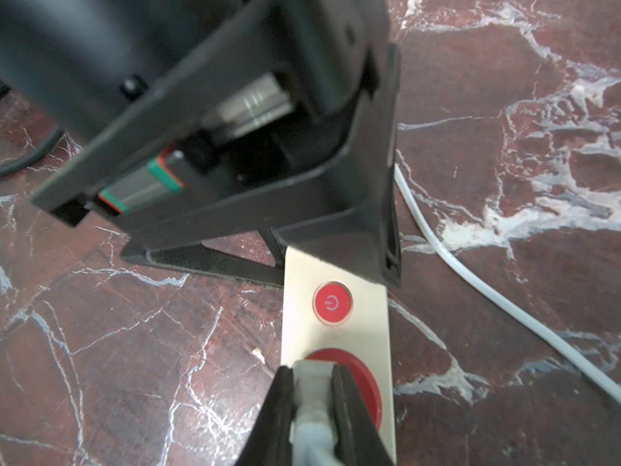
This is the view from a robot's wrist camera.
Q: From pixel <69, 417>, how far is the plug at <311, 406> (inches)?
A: 7.0 in.
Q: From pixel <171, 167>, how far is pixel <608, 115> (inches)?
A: 8.2 in.
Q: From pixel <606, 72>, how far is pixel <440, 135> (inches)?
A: 3.6 in.
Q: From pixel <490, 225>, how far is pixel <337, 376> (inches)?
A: 4.4 in.
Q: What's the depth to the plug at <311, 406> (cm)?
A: 7.4 cm.
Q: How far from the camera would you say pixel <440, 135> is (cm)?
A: 15.4 cm.
